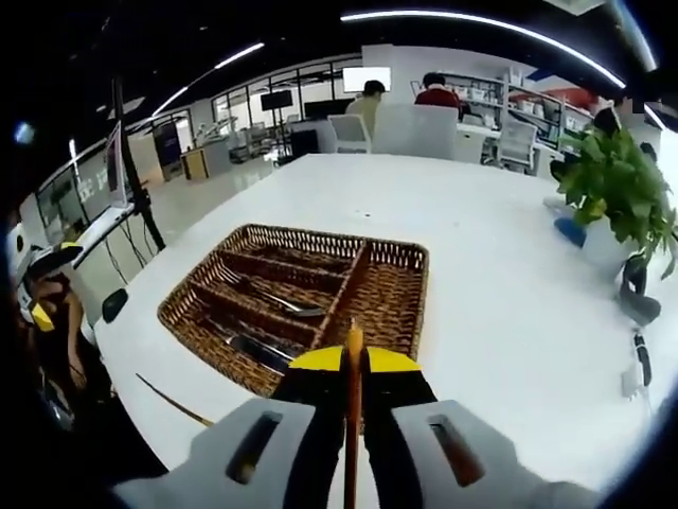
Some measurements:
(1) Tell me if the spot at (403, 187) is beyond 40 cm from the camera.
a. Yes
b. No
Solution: a
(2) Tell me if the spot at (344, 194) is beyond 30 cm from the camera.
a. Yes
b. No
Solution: a
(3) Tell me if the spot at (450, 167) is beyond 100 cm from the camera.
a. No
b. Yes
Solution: a
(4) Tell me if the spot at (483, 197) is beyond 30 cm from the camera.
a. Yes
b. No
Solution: a
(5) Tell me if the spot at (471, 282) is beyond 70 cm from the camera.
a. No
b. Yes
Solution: a
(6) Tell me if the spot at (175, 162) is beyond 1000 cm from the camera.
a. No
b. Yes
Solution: a
